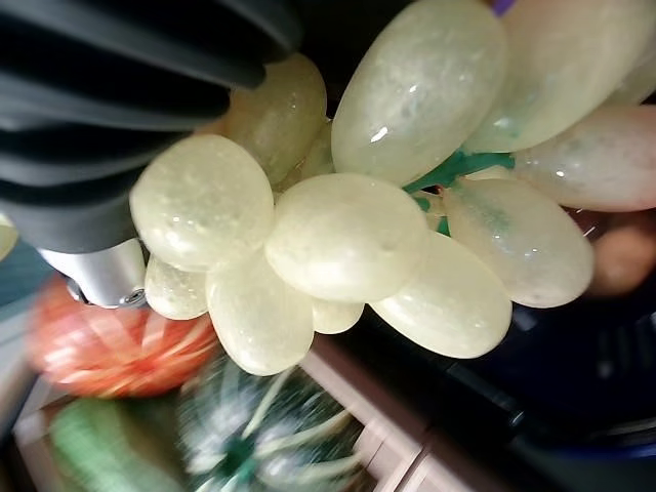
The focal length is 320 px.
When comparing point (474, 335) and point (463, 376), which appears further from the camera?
point (463, 376)

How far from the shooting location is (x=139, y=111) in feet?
0.180

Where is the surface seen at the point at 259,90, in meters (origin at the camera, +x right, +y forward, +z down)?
(-0.013, 0.085, -0.045)

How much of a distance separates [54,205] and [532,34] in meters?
0.107

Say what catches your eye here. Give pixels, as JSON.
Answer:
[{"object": "green grapes", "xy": [349, 245]}]

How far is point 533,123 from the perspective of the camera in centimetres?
7.1

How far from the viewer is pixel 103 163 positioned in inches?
2.51

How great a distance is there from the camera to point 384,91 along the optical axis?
0.066 meters

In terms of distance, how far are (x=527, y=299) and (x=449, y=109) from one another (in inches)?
1.94

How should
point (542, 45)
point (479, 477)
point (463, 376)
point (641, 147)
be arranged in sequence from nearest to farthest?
1. point (542, 45)
2. point (641, 147)
3. point (479, 477)
4. point (463, 376)

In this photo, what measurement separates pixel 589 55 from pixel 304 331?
0.082 meters

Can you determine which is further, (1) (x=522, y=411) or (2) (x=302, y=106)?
(1) (x=522, y=411)

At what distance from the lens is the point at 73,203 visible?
0.076 metres

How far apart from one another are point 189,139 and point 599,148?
9.7cm

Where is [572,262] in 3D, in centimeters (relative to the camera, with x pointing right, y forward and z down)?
(5.8, 7.3, 0.0)

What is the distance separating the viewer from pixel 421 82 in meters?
0.061

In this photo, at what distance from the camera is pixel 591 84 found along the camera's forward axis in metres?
0.064

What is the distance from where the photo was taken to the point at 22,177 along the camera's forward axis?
65 mm
